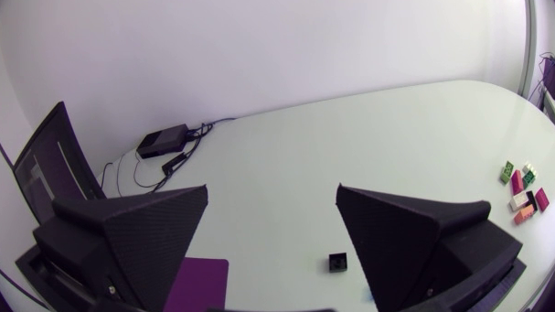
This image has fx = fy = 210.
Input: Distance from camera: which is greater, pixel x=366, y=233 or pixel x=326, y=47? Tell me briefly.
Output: Pixel x=326, y=47.
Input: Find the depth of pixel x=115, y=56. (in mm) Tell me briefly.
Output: 591mm or so.
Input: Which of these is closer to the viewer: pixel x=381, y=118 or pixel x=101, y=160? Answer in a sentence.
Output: It's pixel x=381, y=118.
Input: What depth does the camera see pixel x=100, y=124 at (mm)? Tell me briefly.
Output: 828mm or so.
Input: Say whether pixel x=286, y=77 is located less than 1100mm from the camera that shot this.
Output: yes
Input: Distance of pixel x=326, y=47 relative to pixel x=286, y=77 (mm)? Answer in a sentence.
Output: I get 180mm.
